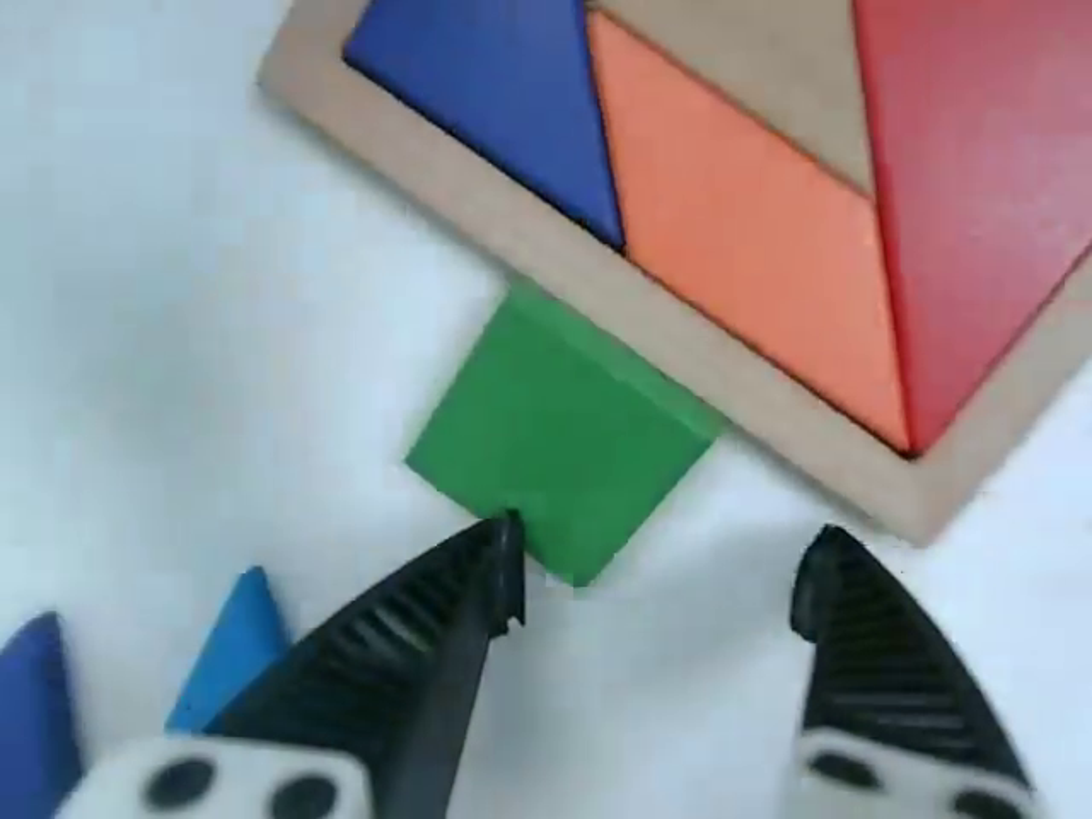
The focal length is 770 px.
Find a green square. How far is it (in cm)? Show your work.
Position in the image: (558, 427)
Edge pixels: (463, 368), (654, 506)
Size in pixels = sqrt((654 - 463)**2 + (506 - 368)**2) = 236 px
Physical size ~ 3.8 cm
Distance = focal length * physical size / size in pixels = 770 * 3.8 / 236 = 12.4 cm
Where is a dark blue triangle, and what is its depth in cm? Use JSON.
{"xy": [495, 69], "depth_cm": 11.0}
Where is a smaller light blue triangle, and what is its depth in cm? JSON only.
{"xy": [248, 640], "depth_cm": 13.2}
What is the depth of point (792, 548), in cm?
12.7
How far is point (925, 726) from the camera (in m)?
0.078
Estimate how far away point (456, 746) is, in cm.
10.1
